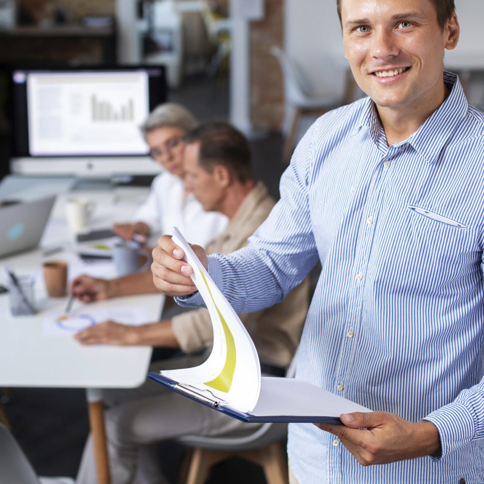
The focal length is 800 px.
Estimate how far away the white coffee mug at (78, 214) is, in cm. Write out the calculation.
Edge pixels: (75, 197), (75, 234)
True span ≈ 14.1 cm
Span in pixels = 234 - 197 = 37 px
Depth = focal length · true span / span in pixels = 800 · 14.1 / 37 = 304.9 cm
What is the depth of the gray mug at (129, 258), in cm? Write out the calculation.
Edge pixels: (112, 258), (150, 258)
True span ≈ 12.1 cm
Span in pixels = 150 - 112 = 38 px
Depth = focal length · true span / span in pixels = 800 · 12.1 / 38 = 254.7 cm
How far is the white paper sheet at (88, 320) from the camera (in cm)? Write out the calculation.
Edge pixels: (43, 327), (146, 310)
True span ≈ 28.9 cm
Span in pixels = √((146 - 43)² + (327 - 310)²) = 104 px
Depth = focal length · true span / span in pixels = 800 · 28.9 / 104 = 222.3 cm
